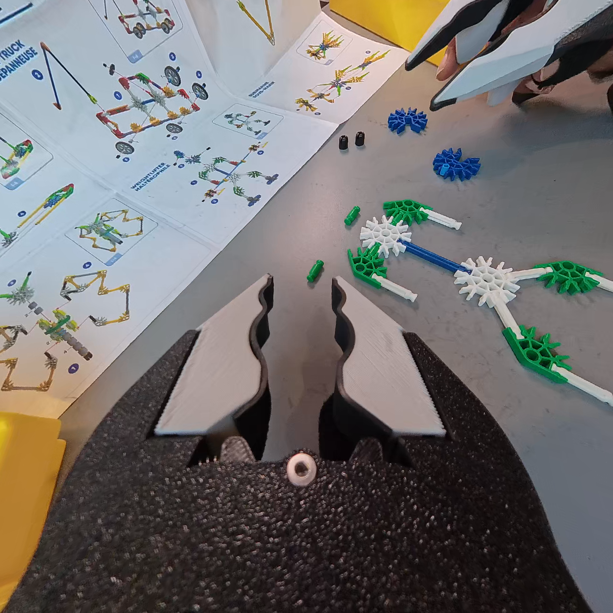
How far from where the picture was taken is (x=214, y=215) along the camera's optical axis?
231 mm

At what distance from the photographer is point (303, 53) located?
34.4 cm

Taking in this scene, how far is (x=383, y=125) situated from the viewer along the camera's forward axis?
26.9cm

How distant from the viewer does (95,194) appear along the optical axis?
0.252 metres

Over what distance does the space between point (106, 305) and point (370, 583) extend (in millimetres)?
230

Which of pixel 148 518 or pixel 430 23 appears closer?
pixel 148 518

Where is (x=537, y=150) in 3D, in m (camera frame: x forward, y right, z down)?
(0.232, 0.208, -0.141)

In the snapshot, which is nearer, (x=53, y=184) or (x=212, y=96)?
(x=53, y=184)

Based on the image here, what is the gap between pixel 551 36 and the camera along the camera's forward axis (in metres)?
0.152

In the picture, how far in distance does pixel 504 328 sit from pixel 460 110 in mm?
245

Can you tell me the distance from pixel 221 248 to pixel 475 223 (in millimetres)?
204

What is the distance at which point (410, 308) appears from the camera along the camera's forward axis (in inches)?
6.90

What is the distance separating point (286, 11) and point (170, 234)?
1.088ft

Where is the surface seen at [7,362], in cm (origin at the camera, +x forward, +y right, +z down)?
(18.0, -20.9, 3.9)

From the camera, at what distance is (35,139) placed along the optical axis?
0.790ft

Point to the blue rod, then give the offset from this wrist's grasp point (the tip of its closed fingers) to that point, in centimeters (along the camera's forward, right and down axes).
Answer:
(431, 257), offset (3.3, 9.0, -2.1)

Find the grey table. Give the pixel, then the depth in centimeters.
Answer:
(568, 472), 12.8 centimeters

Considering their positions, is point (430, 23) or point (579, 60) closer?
point (579, 60)

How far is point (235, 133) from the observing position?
0.933 feet
